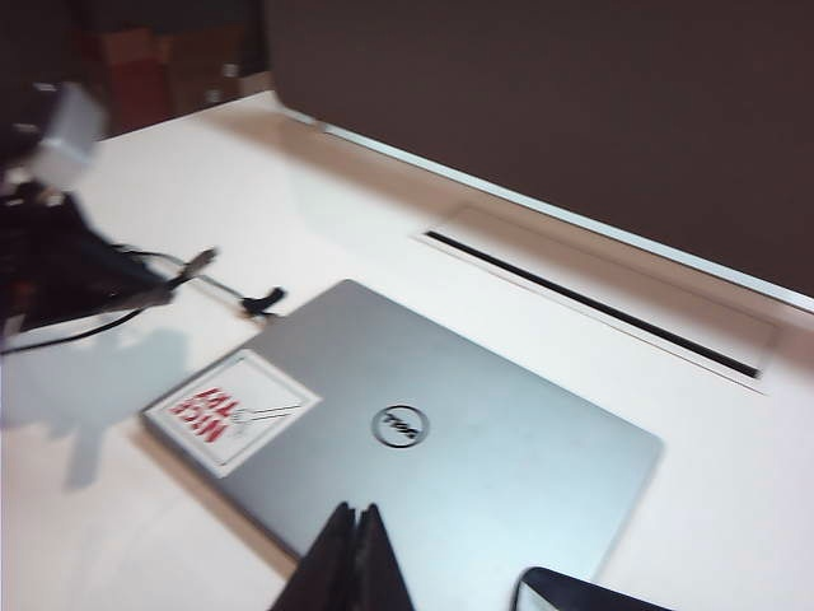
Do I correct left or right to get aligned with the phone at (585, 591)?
Right.
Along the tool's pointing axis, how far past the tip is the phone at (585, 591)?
135 millimeters.
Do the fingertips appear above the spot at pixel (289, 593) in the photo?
Yes.
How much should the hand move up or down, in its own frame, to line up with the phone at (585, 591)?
Down by 229 millimeters.
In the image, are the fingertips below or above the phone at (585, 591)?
Above.
